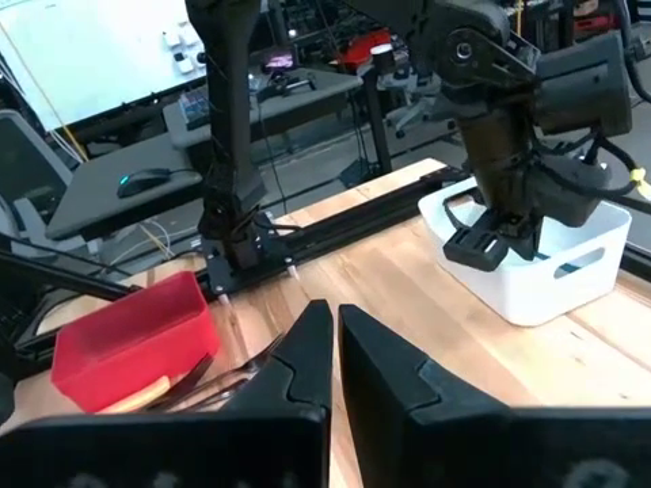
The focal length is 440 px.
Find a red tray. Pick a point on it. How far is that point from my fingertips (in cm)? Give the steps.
Where the fingertips would meet: at (343, 317), depth ≈ 10.9 cm
Red tray: at (101, 346), depth ≈ 58.0 cm
Ahead = object depth - fingertip depth = 58.0 - 10.9 = 47.1 cm
Right of the fingertips ≈ -27.7 cm
Down from the fingertips ≈ 11.9 cm
Total distance = √(ahead² + right² + down²) = √(47.1² + (-27.7)² + 11.9²) = 55.9 cm
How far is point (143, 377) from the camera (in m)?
0.504
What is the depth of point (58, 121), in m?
2.991
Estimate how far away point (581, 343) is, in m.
0.409
